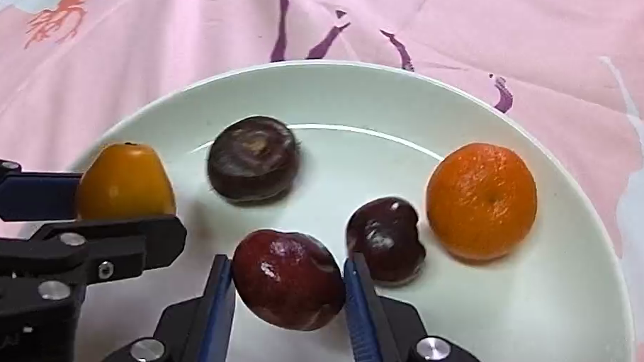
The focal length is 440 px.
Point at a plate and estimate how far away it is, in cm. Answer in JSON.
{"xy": [567, 219], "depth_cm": 14.8}
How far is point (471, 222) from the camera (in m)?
0.15
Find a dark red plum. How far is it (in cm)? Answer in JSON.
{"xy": [289, 280], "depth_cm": 10.7}
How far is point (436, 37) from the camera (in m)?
0.27
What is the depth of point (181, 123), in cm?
21.1
